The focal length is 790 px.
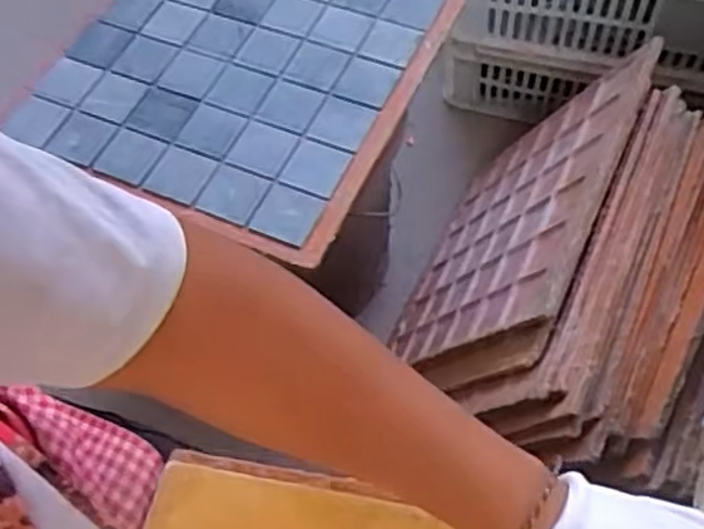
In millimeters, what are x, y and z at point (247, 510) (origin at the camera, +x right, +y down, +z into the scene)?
(-56, 132, 427)

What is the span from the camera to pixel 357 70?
28.63 inches

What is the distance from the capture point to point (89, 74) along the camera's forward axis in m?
0.73

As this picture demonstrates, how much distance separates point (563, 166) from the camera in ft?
2.60

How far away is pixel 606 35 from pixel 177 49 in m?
0.51

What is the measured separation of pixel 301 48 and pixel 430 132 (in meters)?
0.42

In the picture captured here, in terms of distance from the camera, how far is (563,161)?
2.630 feet

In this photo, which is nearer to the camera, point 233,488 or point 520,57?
point 233,488

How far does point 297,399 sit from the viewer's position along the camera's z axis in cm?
34.7

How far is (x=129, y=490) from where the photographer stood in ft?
1.44

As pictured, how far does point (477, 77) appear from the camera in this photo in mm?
1066

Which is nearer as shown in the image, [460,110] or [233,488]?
[233,488]

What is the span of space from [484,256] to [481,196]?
15.2 centimetres

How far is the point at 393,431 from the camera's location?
0.35m

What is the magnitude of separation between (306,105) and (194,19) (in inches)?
5.85

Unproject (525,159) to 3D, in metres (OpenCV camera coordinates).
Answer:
(0.200, -0.120, 0.913)

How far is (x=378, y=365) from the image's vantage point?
0.36 m

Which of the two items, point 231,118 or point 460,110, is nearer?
point 231,118

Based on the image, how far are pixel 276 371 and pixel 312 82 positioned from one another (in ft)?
1.42

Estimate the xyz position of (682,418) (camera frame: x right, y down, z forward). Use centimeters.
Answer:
(24.0, 11.1, 57.4)

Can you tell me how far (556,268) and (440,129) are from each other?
500mm

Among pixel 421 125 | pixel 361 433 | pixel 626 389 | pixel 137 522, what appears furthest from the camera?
pixel 421 125

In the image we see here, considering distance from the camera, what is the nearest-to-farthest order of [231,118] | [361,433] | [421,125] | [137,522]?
[361,433] < [137,522] < [231,118] < [421,125]
